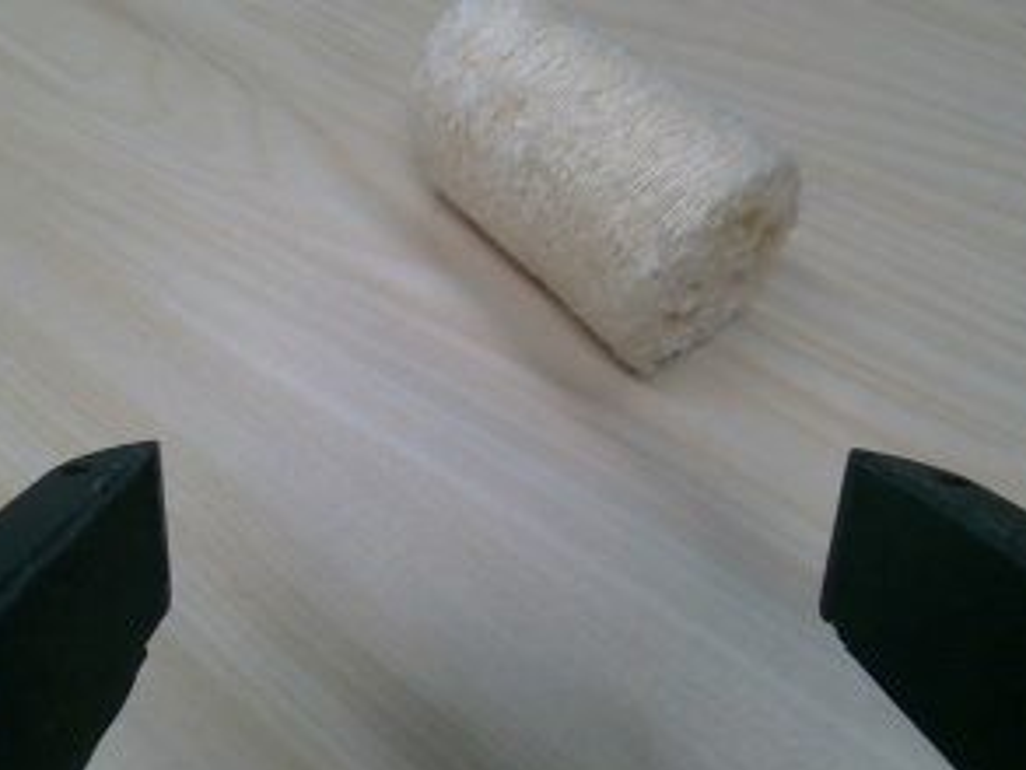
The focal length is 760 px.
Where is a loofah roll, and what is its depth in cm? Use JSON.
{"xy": [600, 173], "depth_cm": 14.2}
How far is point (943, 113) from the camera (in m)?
0.218
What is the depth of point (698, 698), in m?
0.135
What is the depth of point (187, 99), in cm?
22.0
